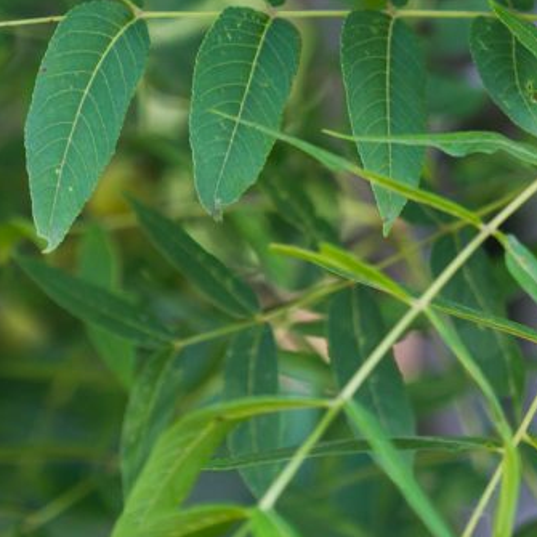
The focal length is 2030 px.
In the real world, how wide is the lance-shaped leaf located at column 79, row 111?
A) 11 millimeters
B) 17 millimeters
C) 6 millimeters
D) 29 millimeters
D)
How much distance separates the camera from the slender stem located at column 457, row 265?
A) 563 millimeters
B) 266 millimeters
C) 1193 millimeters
A)
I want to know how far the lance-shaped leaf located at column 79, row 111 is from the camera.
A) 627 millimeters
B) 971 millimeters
A)
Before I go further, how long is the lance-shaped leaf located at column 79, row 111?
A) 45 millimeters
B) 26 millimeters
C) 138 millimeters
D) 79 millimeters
D)
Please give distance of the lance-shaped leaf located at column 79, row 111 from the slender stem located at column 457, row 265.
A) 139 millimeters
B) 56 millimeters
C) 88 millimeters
A)
